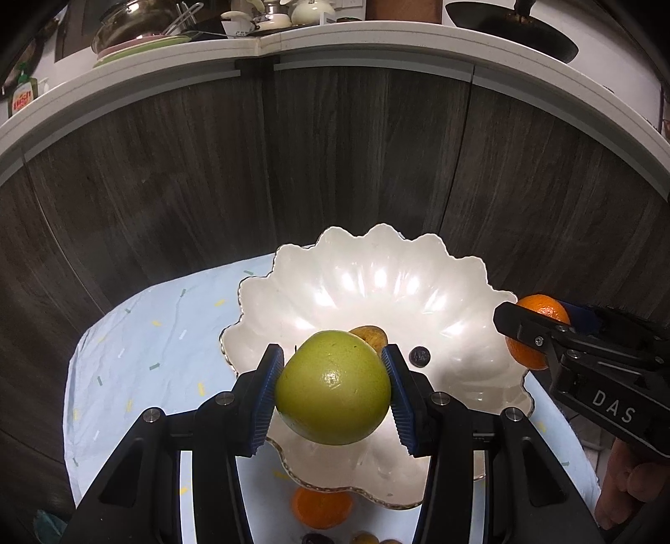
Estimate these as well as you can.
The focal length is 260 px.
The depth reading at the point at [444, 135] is 0.291 meters.
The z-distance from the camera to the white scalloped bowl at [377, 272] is 0.306 meters.
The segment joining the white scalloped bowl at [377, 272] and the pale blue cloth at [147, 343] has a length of 0.300 meters.
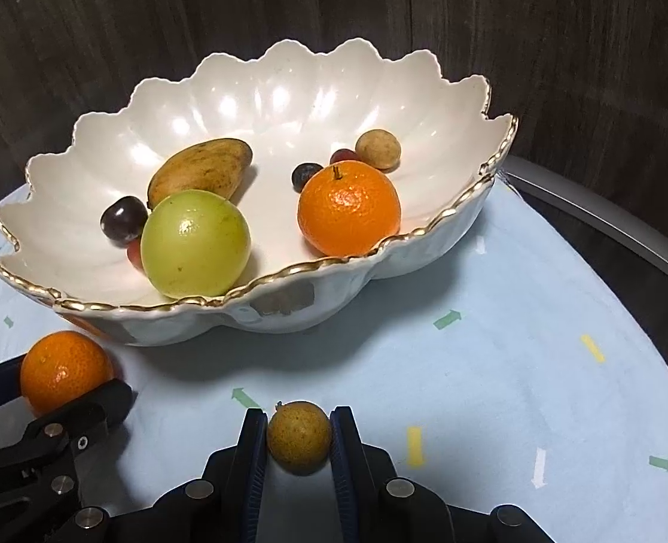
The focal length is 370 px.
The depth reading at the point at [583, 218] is 0.323 meters.
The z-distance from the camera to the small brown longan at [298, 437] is 0.098 meters.
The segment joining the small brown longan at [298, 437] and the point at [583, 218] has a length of 0.373 meters.
